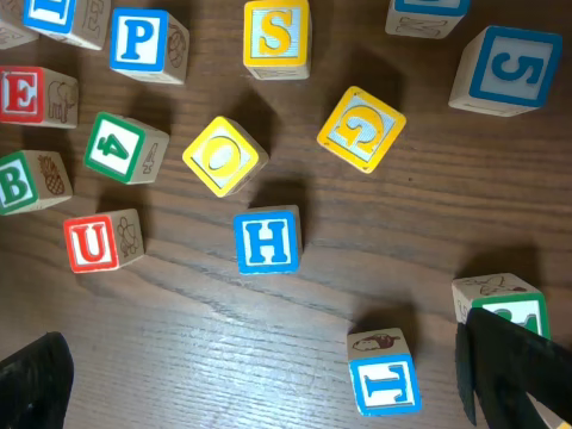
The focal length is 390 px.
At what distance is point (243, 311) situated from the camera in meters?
0.23

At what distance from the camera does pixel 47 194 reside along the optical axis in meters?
0.21

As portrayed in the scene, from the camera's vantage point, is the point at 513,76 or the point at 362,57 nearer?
the point at 513,76

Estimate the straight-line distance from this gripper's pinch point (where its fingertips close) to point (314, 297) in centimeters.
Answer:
13.1

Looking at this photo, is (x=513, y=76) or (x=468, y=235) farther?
(x=468, y=235)

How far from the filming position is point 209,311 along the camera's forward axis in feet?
0.76

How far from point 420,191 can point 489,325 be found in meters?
0.13

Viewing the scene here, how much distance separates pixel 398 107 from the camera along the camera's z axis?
20.5 centimetres

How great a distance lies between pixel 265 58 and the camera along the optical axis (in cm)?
18.1

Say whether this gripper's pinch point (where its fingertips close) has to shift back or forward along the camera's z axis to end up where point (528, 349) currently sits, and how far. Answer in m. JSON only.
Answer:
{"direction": "back", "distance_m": 0.019}

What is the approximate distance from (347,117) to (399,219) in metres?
0.07

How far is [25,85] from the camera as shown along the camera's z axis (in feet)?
0.65

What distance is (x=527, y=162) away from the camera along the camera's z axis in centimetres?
20.1

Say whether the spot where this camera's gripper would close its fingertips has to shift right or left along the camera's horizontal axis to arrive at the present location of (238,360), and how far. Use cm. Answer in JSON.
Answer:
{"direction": "left", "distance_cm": 2.1}

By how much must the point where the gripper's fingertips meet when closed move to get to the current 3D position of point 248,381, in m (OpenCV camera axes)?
(-0.015, 0.067, 0.139)

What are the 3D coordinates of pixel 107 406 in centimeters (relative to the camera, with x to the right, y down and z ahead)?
(-12.0, 12.9, 24.9)

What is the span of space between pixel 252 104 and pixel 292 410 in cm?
18.1

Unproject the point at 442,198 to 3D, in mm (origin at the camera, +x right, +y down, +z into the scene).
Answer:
(81, -8, 208)

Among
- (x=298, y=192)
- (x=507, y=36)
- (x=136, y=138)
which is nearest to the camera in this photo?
(x=507, y=36)

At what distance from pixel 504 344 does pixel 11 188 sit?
238 mm

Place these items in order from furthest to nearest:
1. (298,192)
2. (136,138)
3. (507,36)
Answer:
(298,192) > (136,138) > (507,36)

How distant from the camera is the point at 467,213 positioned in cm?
20.7

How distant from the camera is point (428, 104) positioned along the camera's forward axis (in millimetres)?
203

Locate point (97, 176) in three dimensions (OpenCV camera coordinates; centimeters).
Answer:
(-11.7, -2.3, 23.0)

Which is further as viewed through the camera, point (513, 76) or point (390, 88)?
point (390, 88)

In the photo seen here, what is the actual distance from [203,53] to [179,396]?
0.688 ft

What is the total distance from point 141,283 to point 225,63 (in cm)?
14.1
